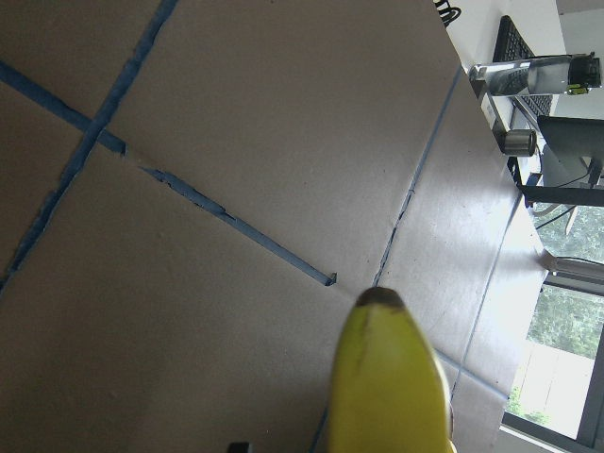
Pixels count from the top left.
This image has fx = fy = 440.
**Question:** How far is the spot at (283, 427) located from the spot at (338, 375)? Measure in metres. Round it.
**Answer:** 0.41

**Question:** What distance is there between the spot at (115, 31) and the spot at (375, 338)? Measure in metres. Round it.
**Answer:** 0.28

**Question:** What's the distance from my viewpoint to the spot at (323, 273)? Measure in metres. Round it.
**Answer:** 0.50

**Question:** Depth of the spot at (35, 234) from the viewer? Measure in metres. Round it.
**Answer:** 0.28

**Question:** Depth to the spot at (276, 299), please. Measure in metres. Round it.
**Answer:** 0.45

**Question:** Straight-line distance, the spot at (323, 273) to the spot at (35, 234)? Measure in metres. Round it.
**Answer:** 0.30

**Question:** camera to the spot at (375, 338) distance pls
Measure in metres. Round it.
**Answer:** 0.13

